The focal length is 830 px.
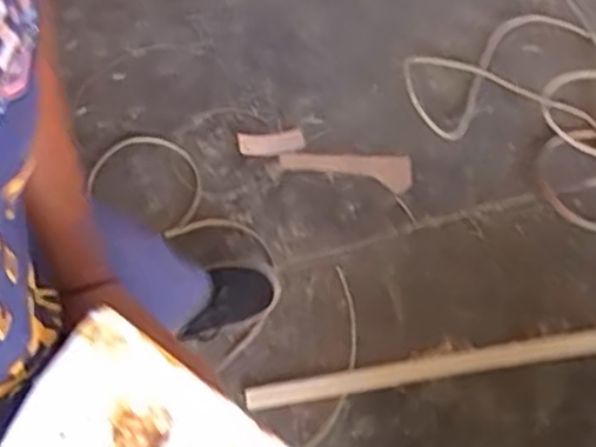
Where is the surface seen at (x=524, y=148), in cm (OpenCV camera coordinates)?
(43.7, -14.4, 160.5)

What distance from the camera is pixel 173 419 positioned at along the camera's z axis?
1.375 feet

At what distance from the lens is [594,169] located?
5.206 feet

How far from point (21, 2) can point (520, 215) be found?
4.420 ft

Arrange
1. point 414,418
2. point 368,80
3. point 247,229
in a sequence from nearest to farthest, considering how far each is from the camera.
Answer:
point 414,418 → point 247,229 → point 368,80

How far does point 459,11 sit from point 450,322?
2.470ft

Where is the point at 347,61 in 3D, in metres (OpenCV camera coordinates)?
(0.103, -0.337, 1.725)

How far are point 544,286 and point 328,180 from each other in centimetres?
44.0

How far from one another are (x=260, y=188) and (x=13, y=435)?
1.189m

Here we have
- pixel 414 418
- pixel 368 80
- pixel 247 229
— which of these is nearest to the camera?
pixel 414 418

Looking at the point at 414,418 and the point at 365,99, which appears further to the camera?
the point at 365,99

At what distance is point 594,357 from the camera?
1.437 m

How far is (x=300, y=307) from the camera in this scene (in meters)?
1.446

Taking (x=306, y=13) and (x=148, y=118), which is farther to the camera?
(x=306, y=13)

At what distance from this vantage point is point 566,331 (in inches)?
57.42

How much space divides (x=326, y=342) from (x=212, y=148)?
1.482 feet

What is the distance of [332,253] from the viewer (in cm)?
150.4

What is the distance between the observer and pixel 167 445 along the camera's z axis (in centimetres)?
41.6

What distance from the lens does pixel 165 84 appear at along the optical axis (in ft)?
5.464

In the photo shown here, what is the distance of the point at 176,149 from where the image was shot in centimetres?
160.8

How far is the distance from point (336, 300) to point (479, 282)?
26.2cm

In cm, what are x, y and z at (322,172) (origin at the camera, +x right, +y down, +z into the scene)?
(4.7, -9.8, 159.3)

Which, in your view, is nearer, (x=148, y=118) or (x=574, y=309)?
(x=574, y=309)
